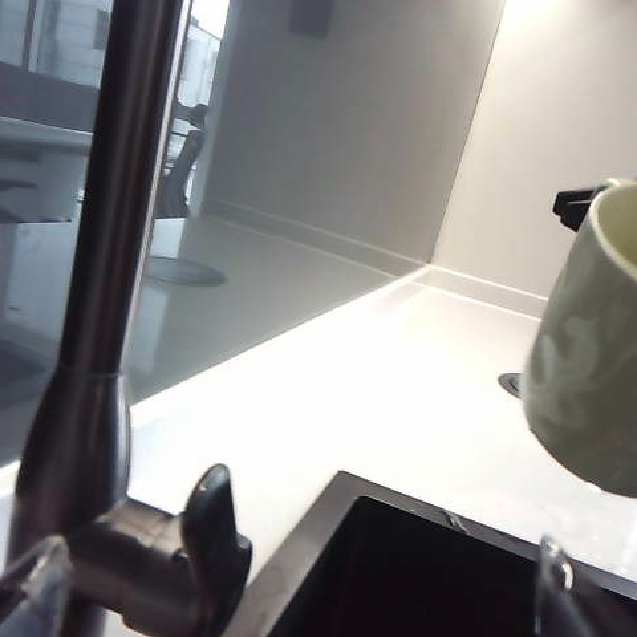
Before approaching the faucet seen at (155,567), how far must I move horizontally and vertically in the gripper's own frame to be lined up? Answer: 6.4 cm left, 10.5 cm down
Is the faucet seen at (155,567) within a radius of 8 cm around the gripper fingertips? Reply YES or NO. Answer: NO
